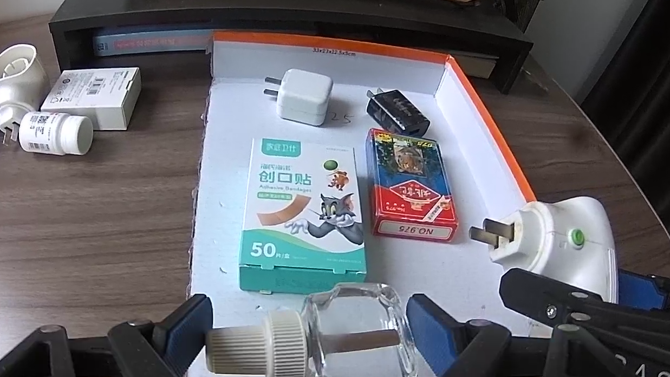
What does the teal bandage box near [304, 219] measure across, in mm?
Approx. 68 mm.

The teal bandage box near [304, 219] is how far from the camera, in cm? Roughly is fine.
Approx. 23 cm.

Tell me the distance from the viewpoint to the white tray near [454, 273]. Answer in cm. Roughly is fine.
Approx. 26 cm.

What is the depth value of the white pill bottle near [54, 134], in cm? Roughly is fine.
Approx. 25 cm.

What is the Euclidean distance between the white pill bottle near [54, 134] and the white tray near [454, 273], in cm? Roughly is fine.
Approx. 30 cm.

